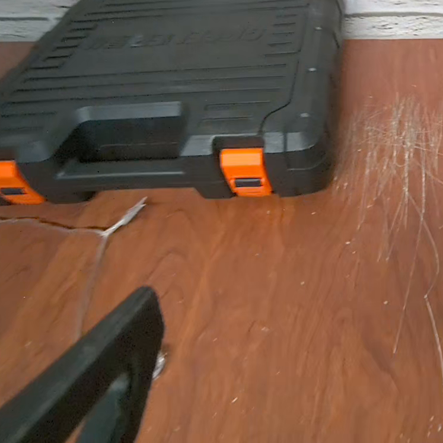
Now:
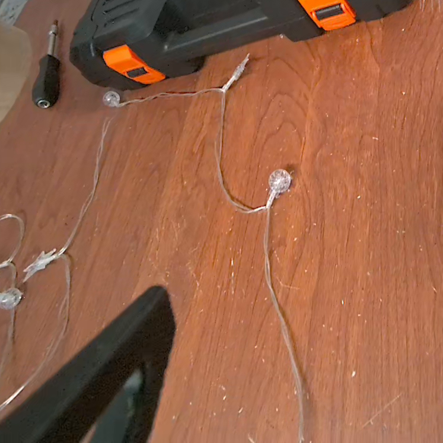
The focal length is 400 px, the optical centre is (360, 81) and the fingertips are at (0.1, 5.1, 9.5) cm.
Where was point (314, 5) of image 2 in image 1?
[235, 174]
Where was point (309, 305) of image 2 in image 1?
out of view
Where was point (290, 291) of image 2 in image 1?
out of view
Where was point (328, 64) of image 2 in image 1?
[233, 231]
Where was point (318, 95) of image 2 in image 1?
[215, 264]
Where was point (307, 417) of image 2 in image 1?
out of view
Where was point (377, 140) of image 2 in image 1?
[266, 332]
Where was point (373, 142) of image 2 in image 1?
[262, 333]
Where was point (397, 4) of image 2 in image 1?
[313, 188]
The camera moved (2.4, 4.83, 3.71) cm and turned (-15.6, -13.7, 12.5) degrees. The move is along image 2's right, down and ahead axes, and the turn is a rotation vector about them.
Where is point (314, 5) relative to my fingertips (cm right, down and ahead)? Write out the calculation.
Same point in image 1: (235, 174)
Lens distortion: small, but non-square pixels can throw off triangulation
Depth by eye: about 33.0 cm
Right of the camera: about -3.9 cm
Down from the camera: about -5.8 cm
From the fingertips = (right, down, depth) - fingertips = (-3.9, -5.8, 33.0) - (0.1, 5.1, 9.5) = (-4.0, -10.9, 23.5) cm
Is that point where the fingertips would close? no
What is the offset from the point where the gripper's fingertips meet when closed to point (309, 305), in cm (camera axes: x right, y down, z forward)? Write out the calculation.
Same point in image 1: out of view, so can't triangulate
Depth by eye: about 26.3 cm
Right of the camera: about -3.3 cm
Down from the camera: about 13.8 cm
From the fingertips = (right, down, depth) - fingertips = (-3.3, 13.8, 26.3) - (0.1, 5.1, 9.5) = (-3.4, 8.7, 16.8) cm
Is that point where the fingertips would close? no
